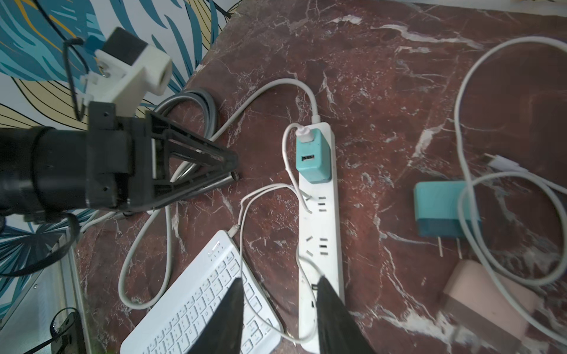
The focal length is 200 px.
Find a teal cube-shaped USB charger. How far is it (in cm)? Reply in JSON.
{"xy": [436, 196], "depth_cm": 17.6}
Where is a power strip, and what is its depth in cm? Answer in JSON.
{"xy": [319, 231], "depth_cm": 21.0}
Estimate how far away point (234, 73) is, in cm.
39.2
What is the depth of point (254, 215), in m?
0.281
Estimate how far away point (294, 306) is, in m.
0.224
